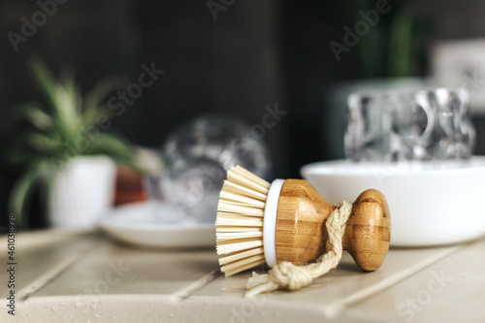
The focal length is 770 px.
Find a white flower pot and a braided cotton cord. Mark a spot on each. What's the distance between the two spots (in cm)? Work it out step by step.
White flower pot: pixel (81, 192), depth ~ 81.5 cm
Braided cotton cord: pixel (307, 271), depth ~ 39.8 cm
Gap across the image ~ 20.6 cm
Depth gap = 81.5 - 39.8 = 41.7 cm
Total distance = sqrt(gap across the image**2 + depth gap**2) = sqrt(20.6**2 + 41.7**2) = 46.5 cm
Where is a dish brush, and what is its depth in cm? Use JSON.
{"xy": [293, 224], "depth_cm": 40.2}
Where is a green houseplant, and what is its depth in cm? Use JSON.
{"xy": [67, 146], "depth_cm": 83.1}
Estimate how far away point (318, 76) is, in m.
1.15
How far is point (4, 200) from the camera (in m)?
0.85
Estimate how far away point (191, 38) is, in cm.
111.5
